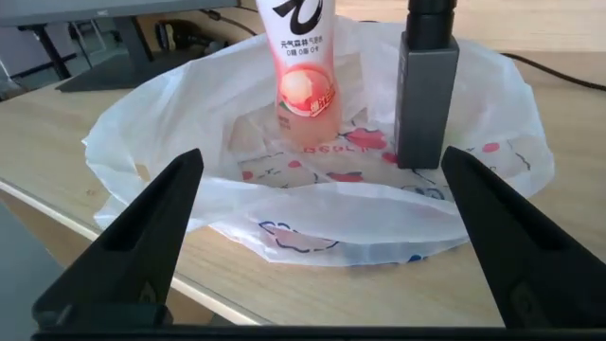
Where along the depth axis is the spot at pixel (565, 143), counting from the camera?
A: 21.4 inches B: 11.2 inches
=> B
Say how far the spot at pixel (540, 103) is from the spot at pixel (565, 143).
A: 1.8 inches B: 3.3 inches
=> B
Compare the depth of the spot at pixel (540, 103) and the spot at pixel (362, 251); which is closer to the camera?
A: the spot at pixel (540, 103) B: the spot at pixel (362, 251)
=> B
The spot at pixel (570, 84) — depth?
A: 1.7 inches B: 14.6 inches C: 7.2 inches D: 3.5 inches
=> B
Has the spot at pixel (502, 193) got more than 2 inches of space between it and the camera?
A: No B: Yes
=> B
